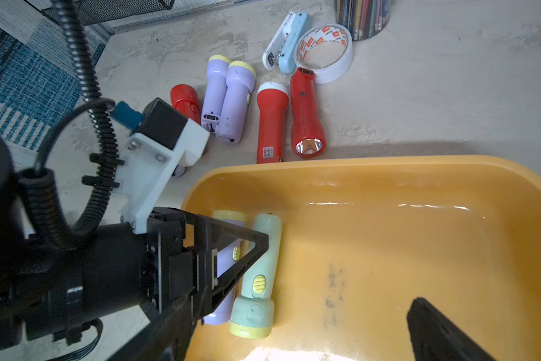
Input: Sliding a ruler held flat across the picture from its top edge downward, which of the tape roll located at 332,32 or the red flashlight located at 308,133 does the ruler reach first?
Output: the tape roll
Input: If you scatter-plot the objects' pixel coordinates on matplotlib's default y-up axes without inverting them, which of the red flashlight located at 308,133 or the tape roll is plotted higher?
Output: the red flashlight
Input: Suppose a tracker confused the two and placed the tape roll at the lilac flashlight located at 241,74's location. In the image, is its error toward the right or left?
Output: left
Input: After turning this image a quarter turn counterclockwise, is the lilac flashlight located at 241,74 below or above the tape roll?
Output: below
